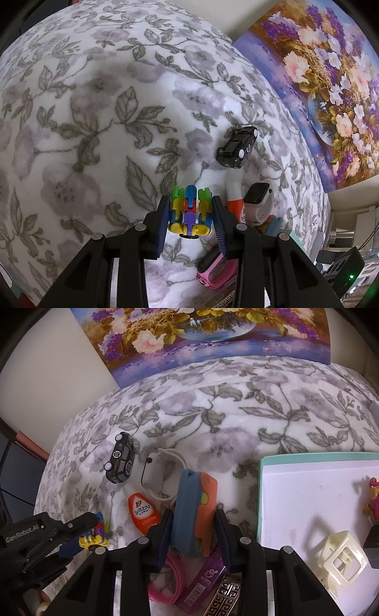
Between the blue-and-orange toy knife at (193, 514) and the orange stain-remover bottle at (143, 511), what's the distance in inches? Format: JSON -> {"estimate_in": 2.4}
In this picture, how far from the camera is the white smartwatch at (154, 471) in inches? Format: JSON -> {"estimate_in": 5.5}
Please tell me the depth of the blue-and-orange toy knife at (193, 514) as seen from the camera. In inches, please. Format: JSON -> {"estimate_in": 3.9}
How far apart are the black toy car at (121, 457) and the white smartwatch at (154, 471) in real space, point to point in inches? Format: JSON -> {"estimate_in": 2.5}
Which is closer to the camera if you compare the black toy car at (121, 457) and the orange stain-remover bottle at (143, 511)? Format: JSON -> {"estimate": "orange stain-remover bottle"}
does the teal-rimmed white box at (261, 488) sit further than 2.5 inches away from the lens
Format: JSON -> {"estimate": true}
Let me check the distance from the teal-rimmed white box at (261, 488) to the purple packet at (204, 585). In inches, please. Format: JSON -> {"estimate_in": 3.7}
